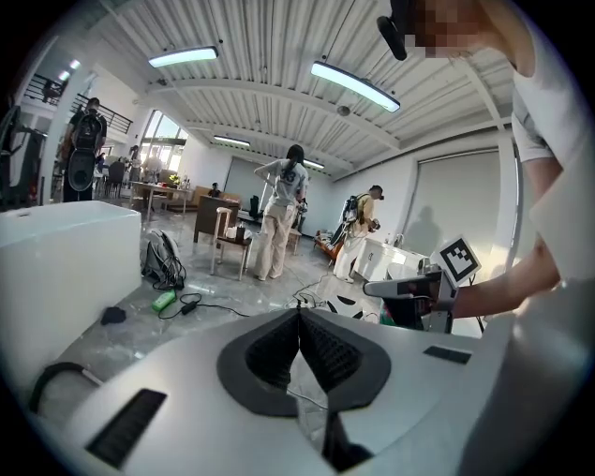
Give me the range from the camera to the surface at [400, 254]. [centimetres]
162.1cm.
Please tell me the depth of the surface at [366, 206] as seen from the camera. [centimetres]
201.7cm.
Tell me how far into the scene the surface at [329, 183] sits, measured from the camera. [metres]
4.732m.
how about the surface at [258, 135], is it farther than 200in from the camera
No.
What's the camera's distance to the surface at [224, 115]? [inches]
109.2in.
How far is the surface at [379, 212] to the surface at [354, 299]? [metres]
2.066m.
